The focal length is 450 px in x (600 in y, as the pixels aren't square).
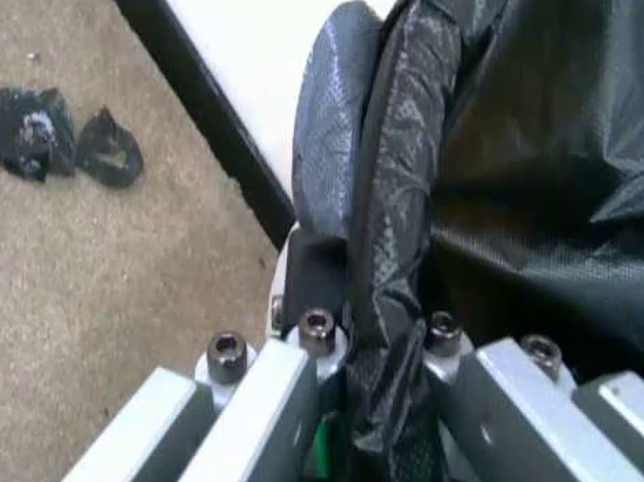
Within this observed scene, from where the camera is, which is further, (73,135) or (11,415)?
(73,135)

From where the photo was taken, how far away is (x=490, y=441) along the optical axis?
0.269 feet

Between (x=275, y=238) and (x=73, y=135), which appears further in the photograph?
(x=275, y=238)

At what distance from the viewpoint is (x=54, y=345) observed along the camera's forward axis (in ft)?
1.147

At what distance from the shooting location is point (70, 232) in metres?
0.384

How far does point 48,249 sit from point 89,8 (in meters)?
0.220

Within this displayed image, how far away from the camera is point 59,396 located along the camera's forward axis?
34.3 cm

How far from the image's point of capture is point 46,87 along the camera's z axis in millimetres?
406

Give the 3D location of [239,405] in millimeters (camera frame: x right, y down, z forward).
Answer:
(-14, 20, 75)

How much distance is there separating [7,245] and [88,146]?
103 mm

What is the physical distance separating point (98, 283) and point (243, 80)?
21.6 centimetres

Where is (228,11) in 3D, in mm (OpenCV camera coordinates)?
(-97, -180, 456)

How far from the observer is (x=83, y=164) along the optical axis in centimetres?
40.9

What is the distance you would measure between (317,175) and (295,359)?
0.045 m

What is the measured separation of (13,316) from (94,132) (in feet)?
0.502

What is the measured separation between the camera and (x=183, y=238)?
46.3cm

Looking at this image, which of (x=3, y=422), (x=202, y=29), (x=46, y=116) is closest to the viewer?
(x=3, y=422)

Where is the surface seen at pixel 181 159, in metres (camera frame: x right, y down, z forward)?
(-0.155, -0.068, 0.490)

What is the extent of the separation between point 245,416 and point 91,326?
35.3 cm

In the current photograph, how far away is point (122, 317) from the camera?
0.395m

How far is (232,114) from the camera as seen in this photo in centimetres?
50.1

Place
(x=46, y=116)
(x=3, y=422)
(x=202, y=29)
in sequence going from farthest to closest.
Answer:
(x=202, y=29) > (x=46, y=116) > (x=3, y=422)
